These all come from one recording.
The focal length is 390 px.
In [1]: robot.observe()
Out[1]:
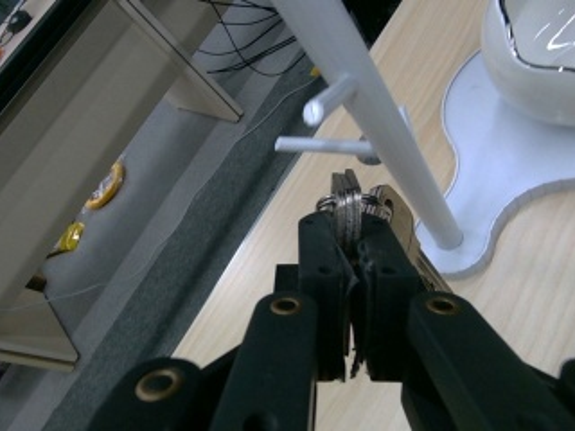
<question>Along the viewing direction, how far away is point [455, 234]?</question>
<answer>273 mm, roughly.</answer>
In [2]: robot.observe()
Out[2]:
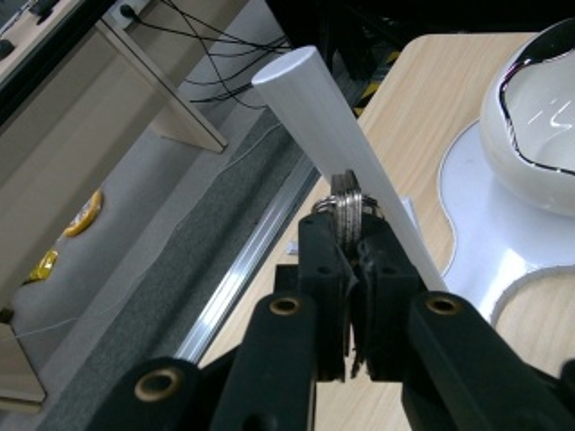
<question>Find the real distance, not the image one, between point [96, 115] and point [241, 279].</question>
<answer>About 734 mm.</answer>
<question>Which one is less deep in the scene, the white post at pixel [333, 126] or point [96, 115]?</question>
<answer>It's the white post at pixel [333, 126].</answer>
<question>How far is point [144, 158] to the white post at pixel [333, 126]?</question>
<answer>Close to 2073 mm.</answer>
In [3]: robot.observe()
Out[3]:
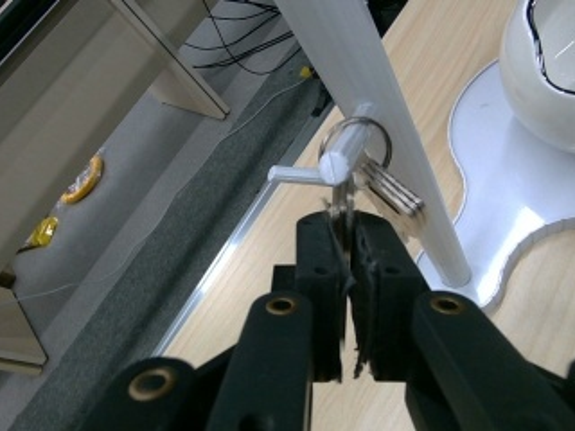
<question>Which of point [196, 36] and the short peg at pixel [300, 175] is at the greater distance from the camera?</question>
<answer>Point [196, 36] is the more distant one.</answer>
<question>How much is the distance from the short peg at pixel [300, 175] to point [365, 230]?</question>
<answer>My estimate is 73 mm.</answer>
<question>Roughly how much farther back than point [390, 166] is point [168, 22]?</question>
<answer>It's 1218 mm deeper.</answer>
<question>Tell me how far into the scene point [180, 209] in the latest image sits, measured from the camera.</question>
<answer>Roughly 1550 mm from the viewpoint.</answer>
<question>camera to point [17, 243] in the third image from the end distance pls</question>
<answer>About 1369 mm from the camera.</answer>
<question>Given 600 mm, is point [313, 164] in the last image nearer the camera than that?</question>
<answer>yep</answer>
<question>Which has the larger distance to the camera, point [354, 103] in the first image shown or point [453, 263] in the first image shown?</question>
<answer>My answer is point [453, 263] in the first image shown.</answer>
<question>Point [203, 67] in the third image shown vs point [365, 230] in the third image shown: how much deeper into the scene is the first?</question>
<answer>Depth difference is 1870 mm.</answer>
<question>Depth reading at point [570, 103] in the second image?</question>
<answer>It's roughly 283 mm from the lens.</answer>
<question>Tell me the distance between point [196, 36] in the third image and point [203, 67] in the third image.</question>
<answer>The distance is about 221 mm.</answer>
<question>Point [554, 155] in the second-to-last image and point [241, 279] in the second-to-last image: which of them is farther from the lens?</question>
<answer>Point [241, 279] in the second-to-last image.</answer>
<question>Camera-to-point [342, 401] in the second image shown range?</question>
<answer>308 mm from the camera.</answer>
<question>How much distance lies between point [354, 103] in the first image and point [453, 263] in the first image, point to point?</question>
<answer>About 166 mm, straight-line.</answer>
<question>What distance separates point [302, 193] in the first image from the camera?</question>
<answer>It's 411 mm away.</answer>
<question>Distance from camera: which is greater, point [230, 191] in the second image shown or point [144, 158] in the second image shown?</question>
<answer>Point [144, 158] in the second image shown, by depth.</answer>
